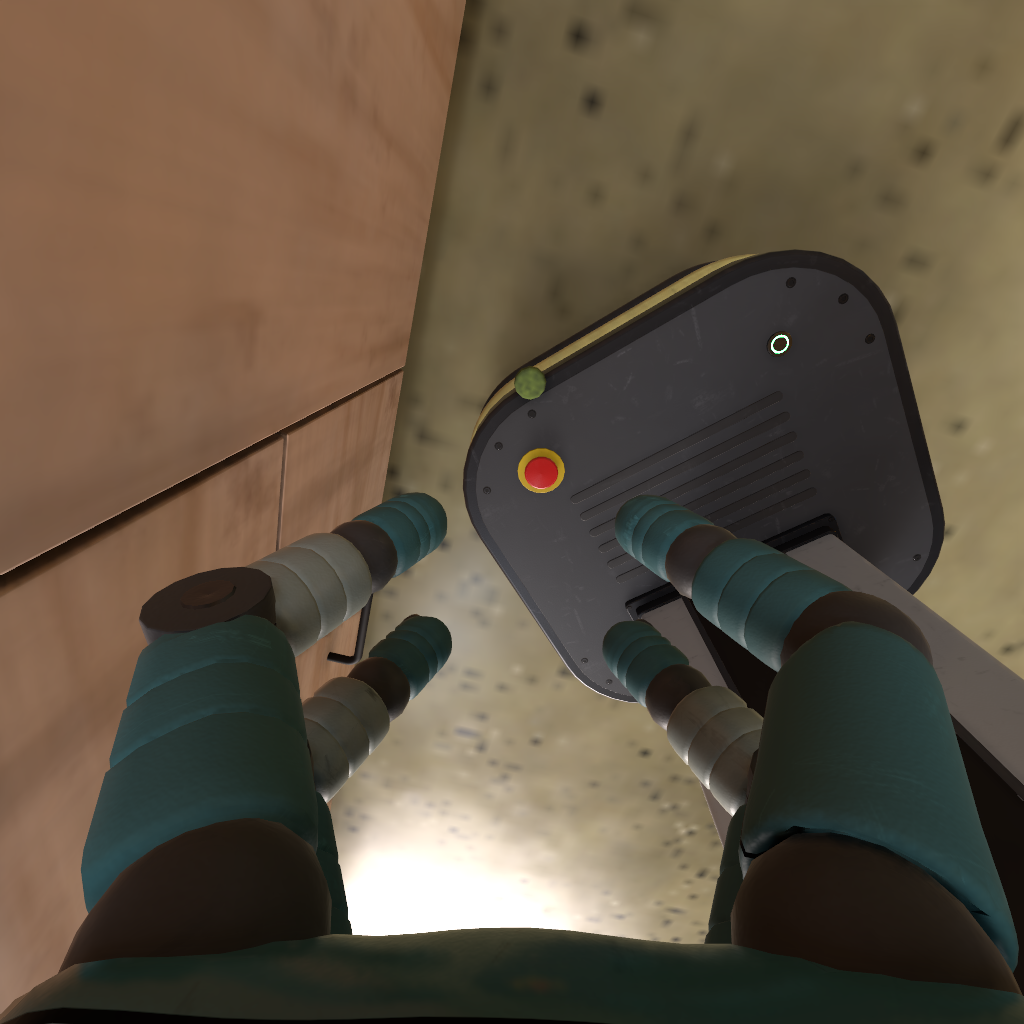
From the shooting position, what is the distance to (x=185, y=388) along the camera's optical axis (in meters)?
0.191

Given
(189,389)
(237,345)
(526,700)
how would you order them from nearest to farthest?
1. (189,389)
2. (237,345)
3. (526,700)

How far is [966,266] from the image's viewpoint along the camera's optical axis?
612mm

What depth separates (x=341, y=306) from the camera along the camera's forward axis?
1.084 ft

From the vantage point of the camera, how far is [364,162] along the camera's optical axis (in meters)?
0.307

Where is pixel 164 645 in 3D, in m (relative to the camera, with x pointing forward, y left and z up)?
(0.063, 0.046, -0.018)

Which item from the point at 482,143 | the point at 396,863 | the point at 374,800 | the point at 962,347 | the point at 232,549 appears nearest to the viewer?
the point at 232,549

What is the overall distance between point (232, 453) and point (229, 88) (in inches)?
5.73

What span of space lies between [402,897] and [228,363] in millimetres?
1454

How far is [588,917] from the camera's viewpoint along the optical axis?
122.3 centimetres

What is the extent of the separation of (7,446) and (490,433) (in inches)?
14.43

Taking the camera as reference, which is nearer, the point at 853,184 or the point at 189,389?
the point at 189,389

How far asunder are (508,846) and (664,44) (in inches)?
56.77

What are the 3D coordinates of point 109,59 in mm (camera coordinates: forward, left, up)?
(127, 108, 121)

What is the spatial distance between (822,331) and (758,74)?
35.8 centimetres

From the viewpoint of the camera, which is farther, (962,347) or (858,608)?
(962,347)

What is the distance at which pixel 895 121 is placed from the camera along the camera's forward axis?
55.6 cm

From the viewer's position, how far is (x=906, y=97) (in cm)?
54.7

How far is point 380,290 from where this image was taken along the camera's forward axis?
0.407m

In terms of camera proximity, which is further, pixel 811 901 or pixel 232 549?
pixel 232 549

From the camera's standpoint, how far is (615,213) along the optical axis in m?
0.601

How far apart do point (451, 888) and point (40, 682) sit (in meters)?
1.360

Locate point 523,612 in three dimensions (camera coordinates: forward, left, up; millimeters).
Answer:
(850, -20, -179)
